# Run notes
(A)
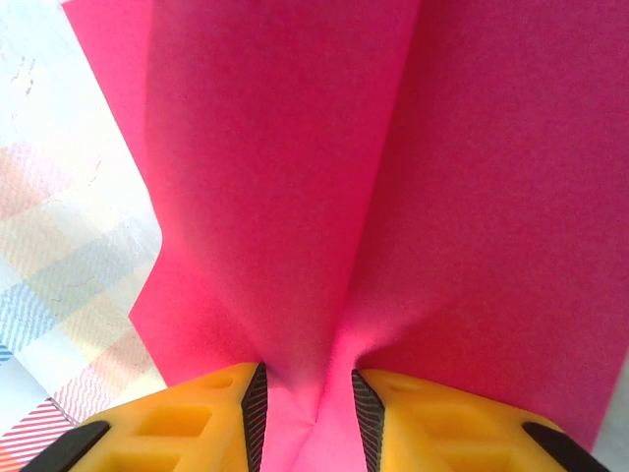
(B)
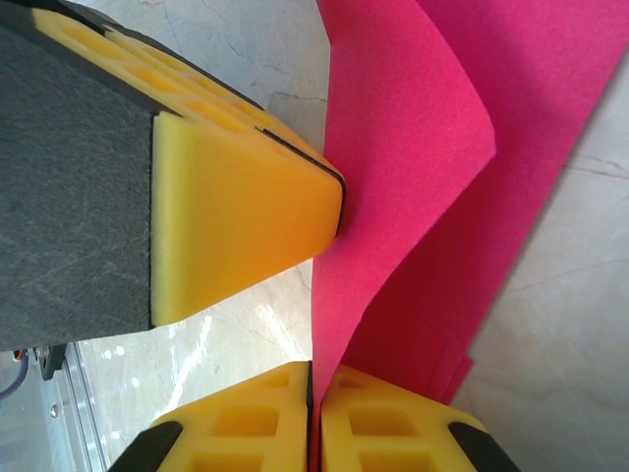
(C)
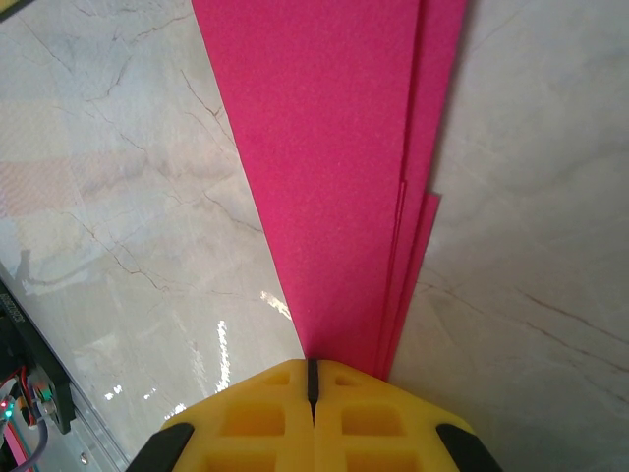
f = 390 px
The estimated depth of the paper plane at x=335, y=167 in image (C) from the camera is 0.071 meters.
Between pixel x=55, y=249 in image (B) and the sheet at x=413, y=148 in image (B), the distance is 0.065 meters.
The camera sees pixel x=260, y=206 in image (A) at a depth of 0.073 meters.
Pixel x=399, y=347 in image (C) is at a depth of 0.077 meters.
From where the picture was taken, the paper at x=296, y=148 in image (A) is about 0.064 meters away.
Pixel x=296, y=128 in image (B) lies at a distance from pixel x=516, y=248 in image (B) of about 0.068 meters.
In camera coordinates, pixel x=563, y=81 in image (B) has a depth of 0.062 meters.
